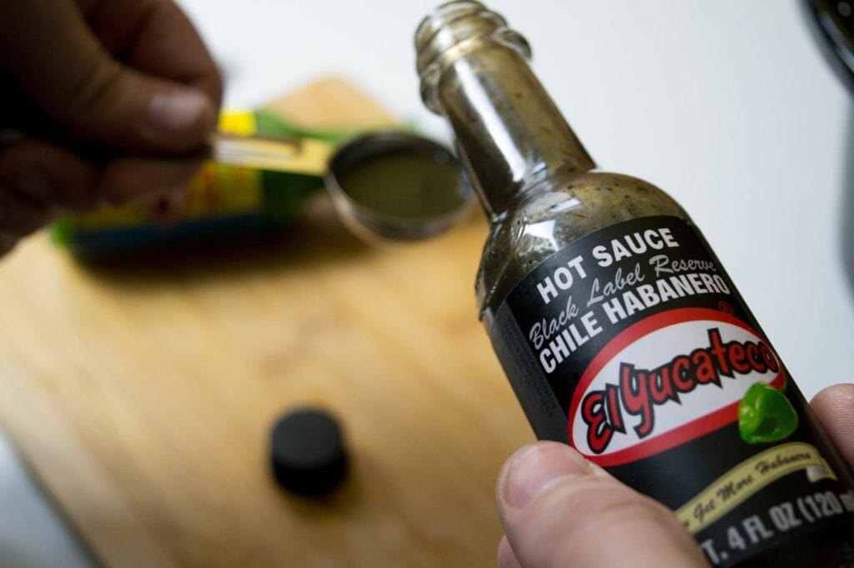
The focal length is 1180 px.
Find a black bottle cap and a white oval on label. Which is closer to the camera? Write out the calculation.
Black bottle cap: pixel (308, 452), depth ≈ 31.1 cm
White oval on label: pixel (656, 368), depth ≈ 20.2 cm
Compare the depths: 20.2 < 31.1
Closer to the camera: white oval on label
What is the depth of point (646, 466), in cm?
20.1
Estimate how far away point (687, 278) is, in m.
0.209
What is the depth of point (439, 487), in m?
0.320
